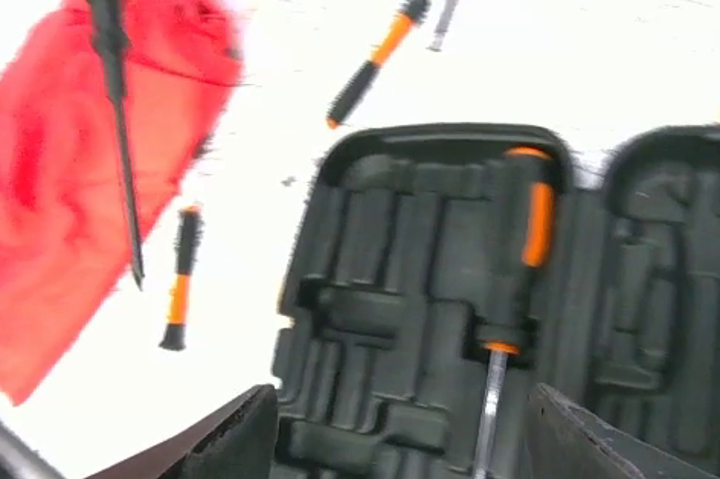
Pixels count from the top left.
Relative to my fingers, the black tool case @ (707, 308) is on my right.
To center on the screwdriver @ (520, 250), the arm must translate right.
The forward distance from the fingertips along the tool axis to the screwdriver @ (520, 250) is 12.0cm.
Seen from the camera, the black tool case lies at a depth of 25.5cm.
